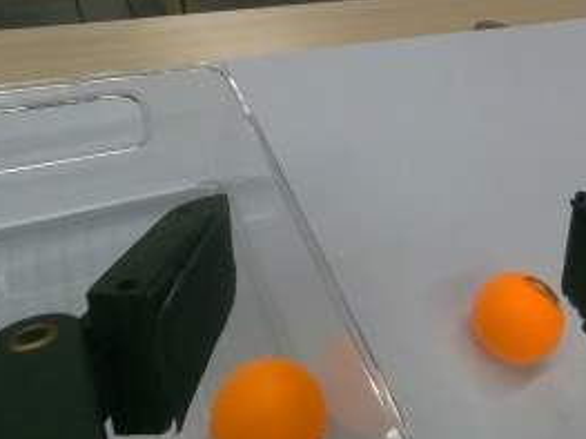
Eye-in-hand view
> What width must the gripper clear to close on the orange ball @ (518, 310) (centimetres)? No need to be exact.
Around 4 cm, I'd say.
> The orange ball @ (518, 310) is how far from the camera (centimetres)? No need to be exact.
Maybe 21 cm.
